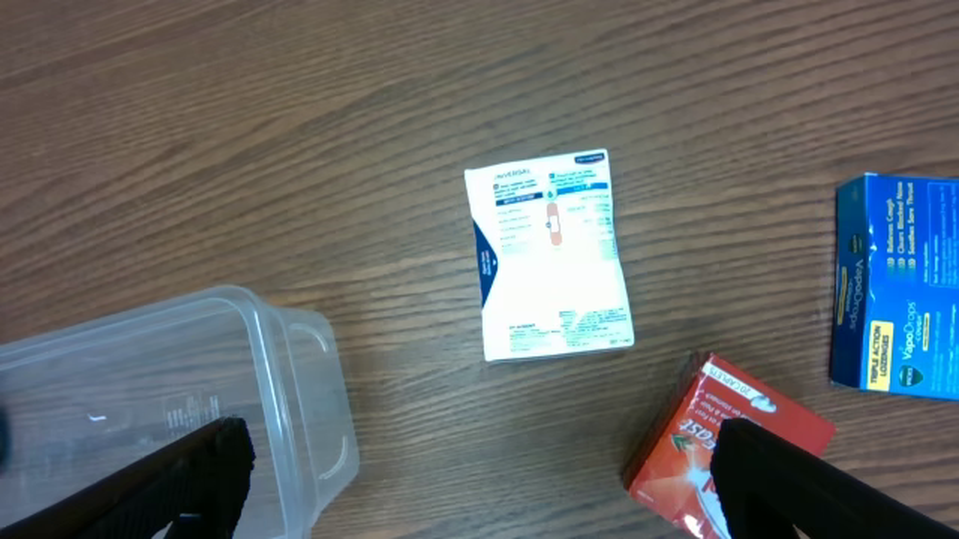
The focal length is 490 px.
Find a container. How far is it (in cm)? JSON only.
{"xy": [117, 382], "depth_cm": 33.9}
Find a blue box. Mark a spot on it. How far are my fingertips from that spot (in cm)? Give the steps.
Where the fingertips would meet: pixel (474, 445), depth ≈ 9.5 cm
Blue box: pixel (896, 211), depth ≈ 24.9 cm
Forward = object depth − fingertip depth = 24.9 − 9.5 = 15.4 cm
Right of the fingertips ≈ 21.9 cm
Down from the fingertips ≈ -6.4 cm
Distance = √(forward² + right² + down²) = √(15.4² + 21.9² + (-6.4)²) = 27.5 cm
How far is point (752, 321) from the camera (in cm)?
28.1
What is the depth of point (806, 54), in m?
0.291
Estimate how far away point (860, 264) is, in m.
0.253
